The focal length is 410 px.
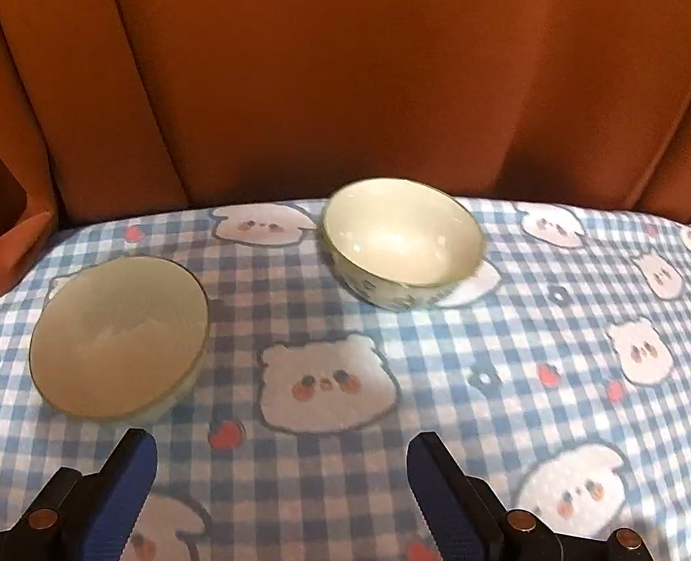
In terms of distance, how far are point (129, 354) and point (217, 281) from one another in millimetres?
109

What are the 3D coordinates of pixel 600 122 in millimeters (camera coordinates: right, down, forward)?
(298, -188, 375)

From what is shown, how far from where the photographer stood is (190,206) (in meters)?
0.406

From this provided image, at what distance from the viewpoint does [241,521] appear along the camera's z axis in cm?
21.2

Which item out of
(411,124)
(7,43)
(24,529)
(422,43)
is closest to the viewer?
(24,529)

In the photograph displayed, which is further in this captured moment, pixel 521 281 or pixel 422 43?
pixel 521 281

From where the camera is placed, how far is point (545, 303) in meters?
0.362

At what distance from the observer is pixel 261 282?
1.123ft

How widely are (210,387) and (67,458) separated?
12.1cm

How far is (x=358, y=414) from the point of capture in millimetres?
271

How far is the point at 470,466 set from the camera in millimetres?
252

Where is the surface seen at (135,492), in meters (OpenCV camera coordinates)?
(-0.053, 0.054, 0.083)

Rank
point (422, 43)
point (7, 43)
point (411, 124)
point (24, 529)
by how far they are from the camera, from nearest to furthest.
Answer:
point (24, 529) → point (7, 43) → point (422, 43) → point (411, 124)

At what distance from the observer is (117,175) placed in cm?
33.5

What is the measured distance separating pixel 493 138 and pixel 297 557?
41.6 cm

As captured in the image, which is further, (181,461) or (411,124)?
(411,124)

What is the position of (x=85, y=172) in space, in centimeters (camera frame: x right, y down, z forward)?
(-23.7, -11.0, 31.6)

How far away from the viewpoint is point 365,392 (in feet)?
0.929

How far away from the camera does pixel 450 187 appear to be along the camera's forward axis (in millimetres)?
444

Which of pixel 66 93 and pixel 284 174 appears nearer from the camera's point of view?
pixel 66 93

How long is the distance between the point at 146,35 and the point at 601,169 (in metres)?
0.506

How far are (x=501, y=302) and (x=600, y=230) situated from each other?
233mm

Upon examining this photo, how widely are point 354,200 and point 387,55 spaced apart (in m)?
0.134
